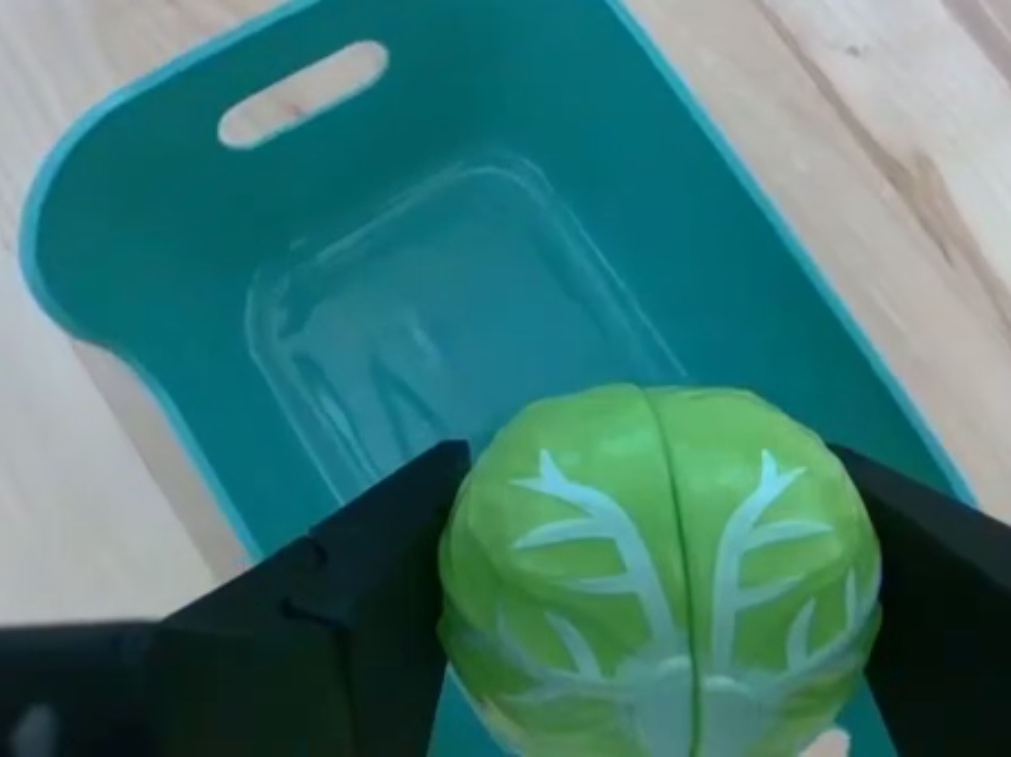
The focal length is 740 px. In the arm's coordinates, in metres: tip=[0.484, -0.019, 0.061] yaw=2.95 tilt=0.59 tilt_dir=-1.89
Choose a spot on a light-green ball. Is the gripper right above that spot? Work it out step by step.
Light-green ball: pixel (663, 565)
Going straight down, the gripper lands at: (654, 484)
Gap right in the picture ≈ -0.005 m
Gap up in the picture ≈ -0.010 m
Picture right, in the arm's axes = (cos(yaw), sin(yaw)) = (cos(2.95), sin(2.95)) = (-0.982, 0.190)
Picture up, in the arm's axes = (-sin(yaw), cos(yaw)) = (-0.190, -0.982)
Move = gap right × picture right + gap up × picture up = -0.005 × (-0.982, 0.190) + (-0.010) × (-0.190, -0.982) = (0.007, 0.009) m
New position = tip + move = (0.484, -0.019) + (0.007, 0.009) = (0.491, -0.010) m
Distance to move = √(0.007² + 0.009²) = 0.011 m
Lined up (within 0.02 m)? 0.011 < 0.02, so yes
